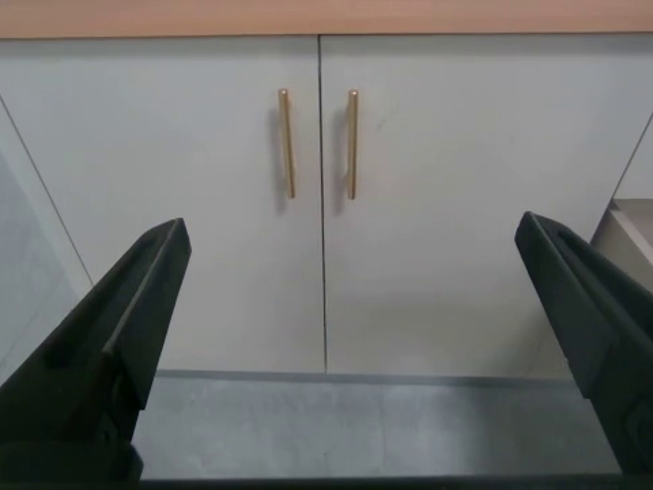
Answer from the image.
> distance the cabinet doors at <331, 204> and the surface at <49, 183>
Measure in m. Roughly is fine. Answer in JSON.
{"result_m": 0.40}
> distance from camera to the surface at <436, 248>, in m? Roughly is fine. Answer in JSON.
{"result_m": 0.67}
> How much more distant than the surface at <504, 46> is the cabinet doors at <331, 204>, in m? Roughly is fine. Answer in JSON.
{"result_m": 0.15}
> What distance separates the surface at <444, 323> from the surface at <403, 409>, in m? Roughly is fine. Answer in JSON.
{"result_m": 0.27}
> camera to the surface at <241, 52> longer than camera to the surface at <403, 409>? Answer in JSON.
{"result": false}
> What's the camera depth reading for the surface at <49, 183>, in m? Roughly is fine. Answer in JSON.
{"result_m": 0.62}
